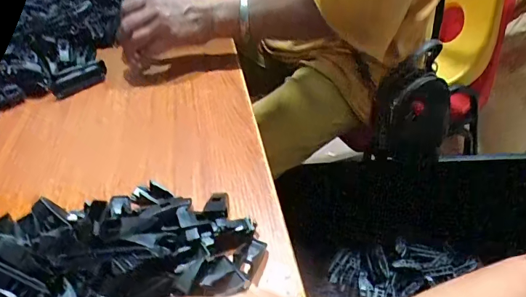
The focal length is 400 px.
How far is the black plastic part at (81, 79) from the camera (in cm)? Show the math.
Edges: (49, 90), (105, 65)
Physical size ≈ 8.5 cm
Size in pixels = sqrt((105 - 49)^2 + (90 - 65)^2) = 61 px
Distance = focal length * physical size / size in pixels = 400 * 8.5 / 61 = 55.7 cm
